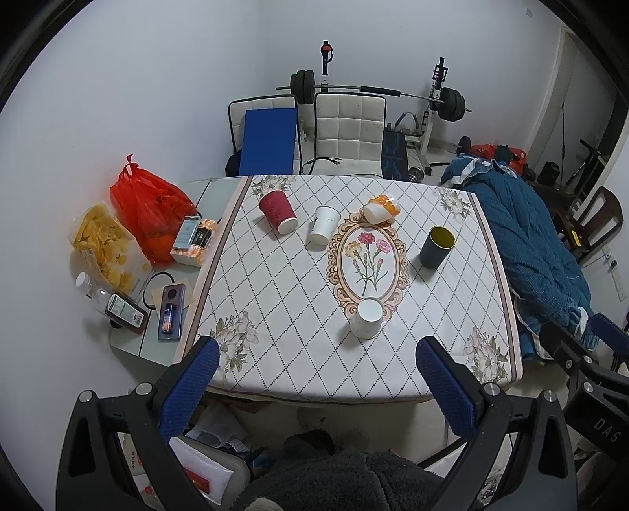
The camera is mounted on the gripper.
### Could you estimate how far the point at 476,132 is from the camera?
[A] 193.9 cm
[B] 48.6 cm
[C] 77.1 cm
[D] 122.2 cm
A

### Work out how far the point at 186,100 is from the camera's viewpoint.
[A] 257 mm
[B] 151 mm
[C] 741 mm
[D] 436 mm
C

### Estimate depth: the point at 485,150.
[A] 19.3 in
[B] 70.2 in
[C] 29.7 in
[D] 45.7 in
B

